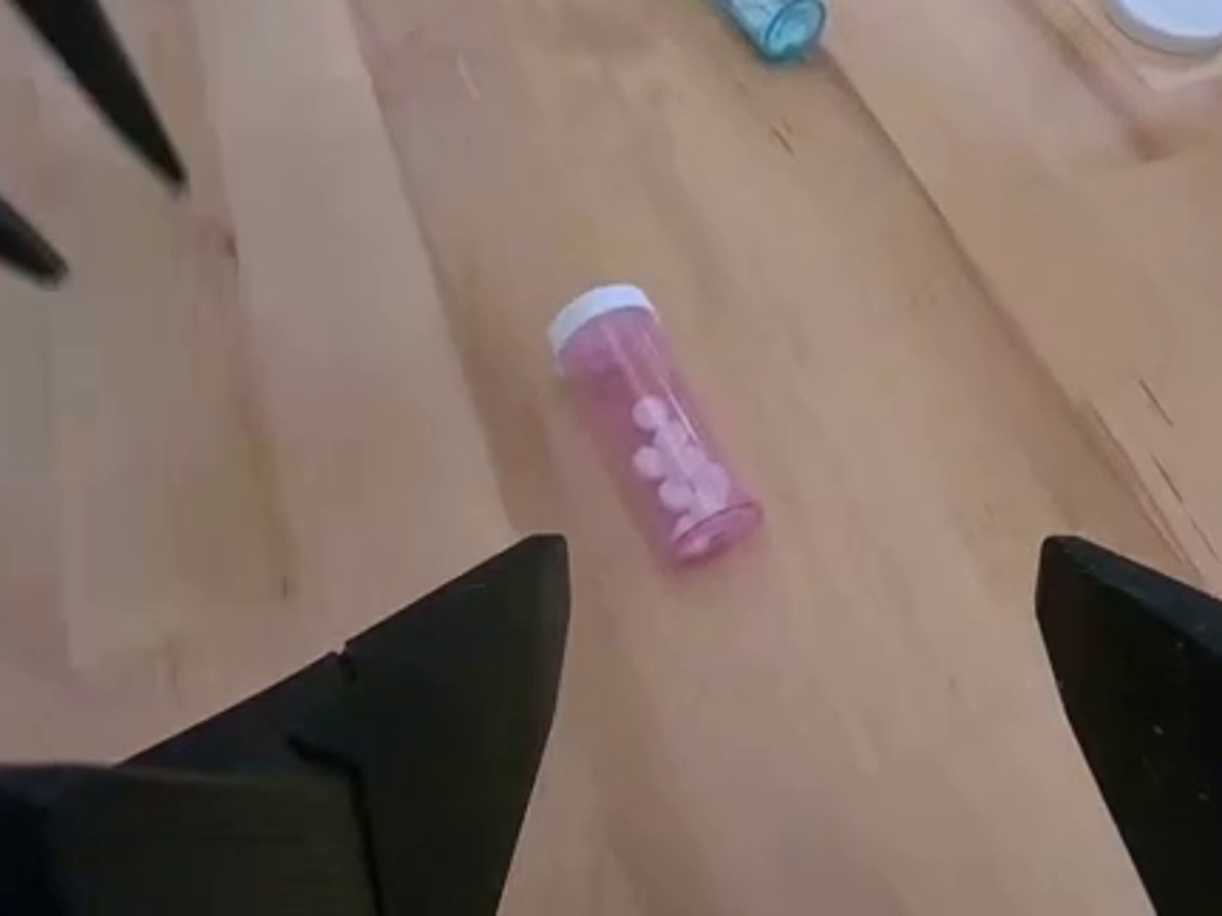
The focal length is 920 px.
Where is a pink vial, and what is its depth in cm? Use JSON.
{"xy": [693, 503], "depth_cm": 20.4}
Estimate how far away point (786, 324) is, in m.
0.239
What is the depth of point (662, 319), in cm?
23.8
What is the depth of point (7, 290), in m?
0.232
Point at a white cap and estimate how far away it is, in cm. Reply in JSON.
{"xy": [1178, 4], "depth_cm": 31.0}
